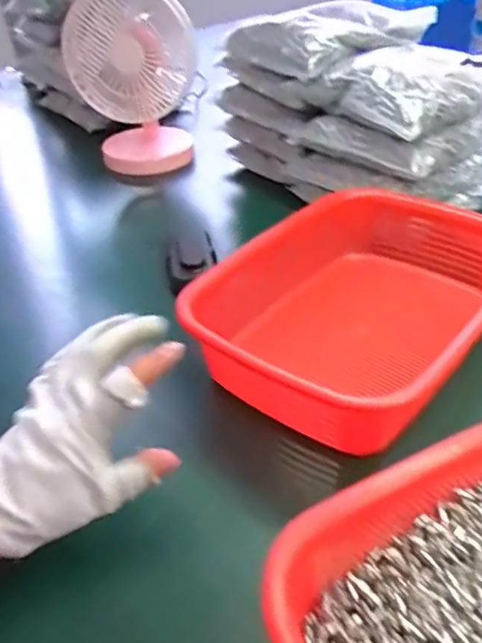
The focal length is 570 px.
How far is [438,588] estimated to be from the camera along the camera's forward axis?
286 millimetres

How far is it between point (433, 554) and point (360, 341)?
236mm

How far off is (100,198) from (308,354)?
0.743 metres

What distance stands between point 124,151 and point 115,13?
20.8 cm

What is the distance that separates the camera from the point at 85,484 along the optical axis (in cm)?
33.4

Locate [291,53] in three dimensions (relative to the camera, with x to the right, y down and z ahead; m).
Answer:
(0.055, -0.292, 0.623)

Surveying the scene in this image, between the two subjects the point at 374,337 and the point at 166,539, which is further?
the point at 374,337

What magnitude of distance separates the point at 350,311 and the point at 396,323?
0.042 m

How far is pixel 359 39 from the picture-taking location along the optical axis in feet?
2.079

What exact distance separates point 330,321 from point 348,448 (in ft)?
0.494

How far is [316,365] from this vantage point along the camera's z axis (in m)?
0.516

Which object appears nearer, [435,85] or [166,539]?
[166,539]

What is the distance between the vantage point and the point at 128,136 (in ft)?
3.015

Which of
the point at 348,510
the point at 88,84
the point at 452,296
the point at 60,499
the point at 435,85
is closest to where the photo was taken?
the point at 348,510

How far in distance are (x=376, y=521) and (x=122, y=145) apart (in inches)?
30.47

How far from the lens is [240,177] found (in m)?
0.866

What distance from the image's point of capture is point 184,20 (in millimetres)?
812

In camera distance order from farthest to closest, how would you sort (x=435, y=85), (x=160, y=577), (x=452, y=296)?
(x=435, y=85)
(x=452, y=296)
(x=160, y=577)

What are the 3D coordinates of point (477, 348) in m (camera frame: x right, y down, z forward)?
(0.202, 0.023, 0.485)

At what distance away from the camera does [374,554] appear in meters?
0.312

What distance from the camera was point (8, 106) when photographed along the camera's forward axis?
1403mm

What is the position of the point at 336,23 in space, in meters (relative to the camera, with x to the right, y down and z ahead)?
(0.108, -0.336, 0.643)

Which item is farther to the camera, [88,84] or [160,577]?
[88,84]
